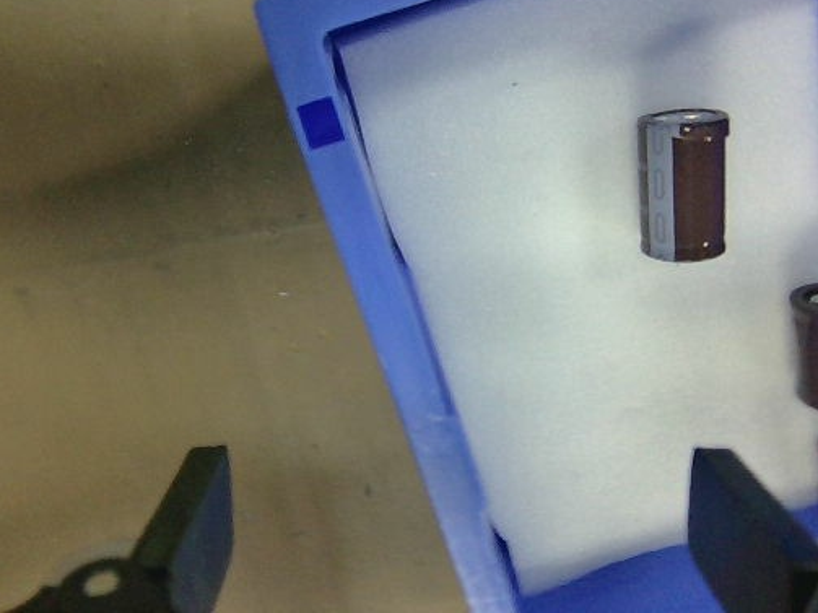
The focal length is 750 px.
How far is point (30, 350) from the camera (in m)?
0.313
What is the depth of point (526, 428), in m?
0.314
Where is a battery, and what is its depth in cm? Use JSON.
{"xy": [678, 140], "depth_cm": 26.1}
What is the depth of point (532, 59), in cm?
26.4
